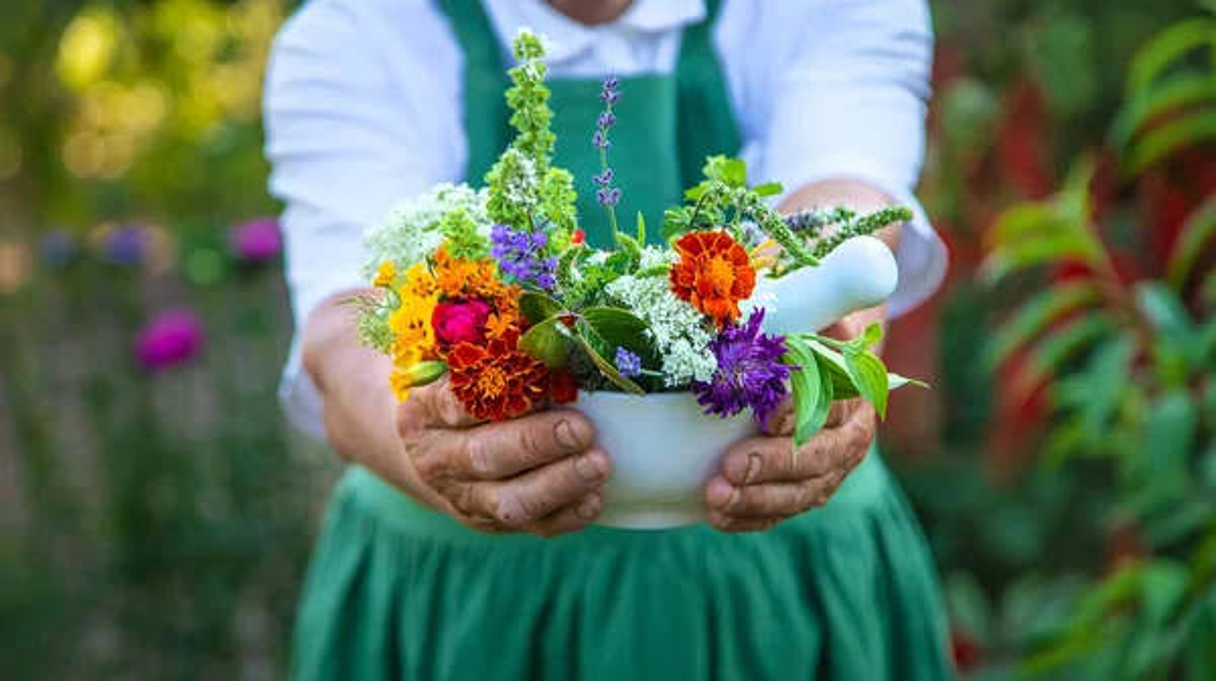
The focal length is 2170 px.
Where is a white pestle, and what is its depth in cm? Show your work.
Pixel: (827, 288)
Edges: (744, 311), (894, 260)
Apparent size = sqrt((894 - 744)^2 + (311 - 260)^2) = 158 px
Real size: about 9.0 cm
Distance from the camera = focal length * real size / apparent size = 2170 * 9.0 / 158 = 123.6 cm
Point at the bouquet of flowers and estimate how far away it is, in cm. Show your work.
Pixel: (617, 298)
Edges: (365, 254), (880, 331)
Apparent size = sqrt((880 - 365)^2 + (331 - 254)^2) = 521 px
Real size: about 29.2 cm
Distance from the camera = focal length * real size / apparent size = 2170 * 29.2 / 521 = 121.6 cm
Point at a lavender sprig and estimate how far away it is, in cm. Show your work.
Pixel: (602, 146)
Edges: (606, 78), (613, 234)
Apparent size = sqrt((613 - 606)^2 + (234 - 78)^2) = 156 px
Real size: about 8.9 cm
Distance from the camera = focal length * real size / apparent size = 2170 * 8.9 / 156 = 123.8 cm
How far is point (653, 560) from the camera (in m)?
1.496
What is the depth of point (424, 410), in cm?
131.5
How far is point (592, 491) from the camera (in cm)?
127.3
